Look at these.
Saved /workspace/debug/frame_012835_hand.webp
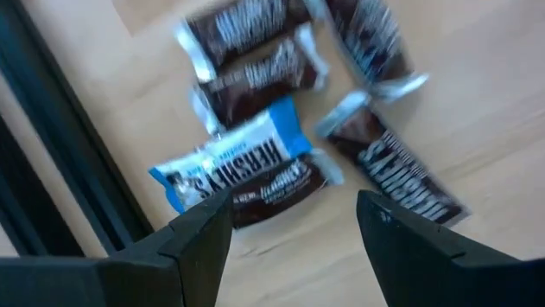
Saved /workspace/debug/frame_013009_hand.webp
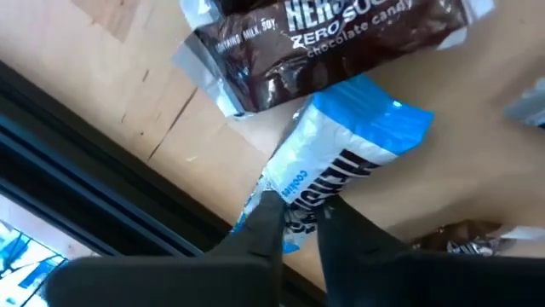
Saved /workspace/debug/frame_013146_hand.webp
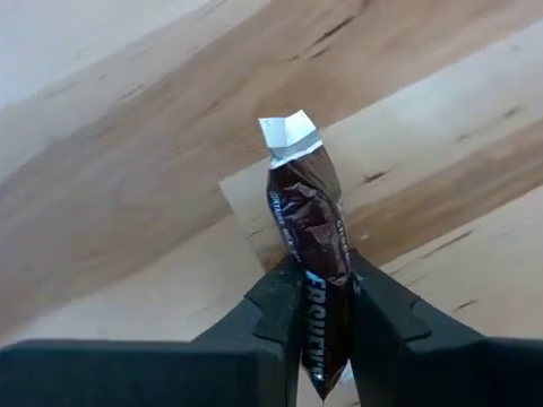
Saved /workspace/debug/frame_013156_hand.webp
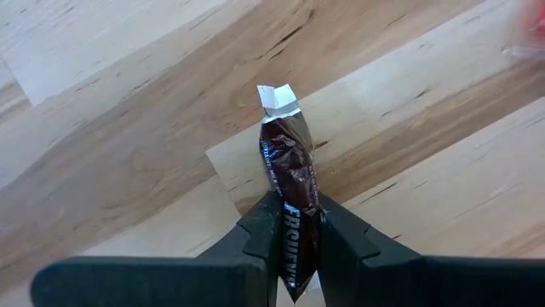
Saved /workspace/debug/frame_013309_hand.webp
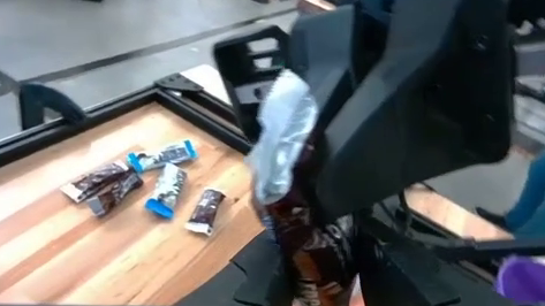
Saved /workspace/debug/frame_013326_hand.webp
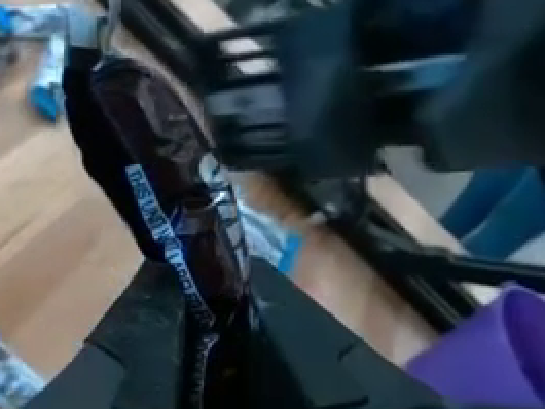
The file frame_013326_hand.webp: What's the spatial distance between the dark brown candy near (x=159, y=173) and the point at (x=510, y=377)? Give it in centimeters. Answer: 49.1 cm
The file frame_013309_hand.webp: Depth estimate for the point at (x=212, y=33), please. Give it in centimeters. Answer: 328.8 cm
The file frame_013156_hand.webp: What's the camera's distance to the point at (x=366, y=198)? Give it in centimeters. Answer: 10.8 cm
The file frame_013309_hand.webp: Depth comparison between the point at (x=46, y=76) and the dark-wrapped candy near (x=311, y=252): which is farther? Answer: the point at (x=46, y=76)
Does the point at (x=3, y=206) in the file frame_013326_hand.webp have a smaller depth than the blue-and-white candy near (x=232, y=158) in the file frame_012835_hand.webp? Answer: no
